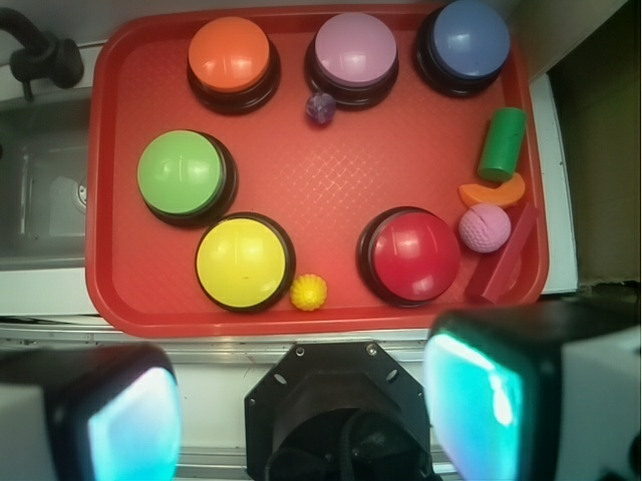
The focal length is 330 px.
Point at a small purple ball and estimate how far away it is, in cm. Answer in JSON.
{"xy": [322, 105], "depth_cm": 27.8}
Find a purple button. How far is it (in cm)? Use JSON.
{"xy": [355, 45], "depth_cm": 27.4}
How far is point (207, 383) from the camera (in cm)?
28.2
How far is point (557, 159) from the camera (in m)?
0.305
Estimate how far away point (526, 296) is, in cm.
27.8
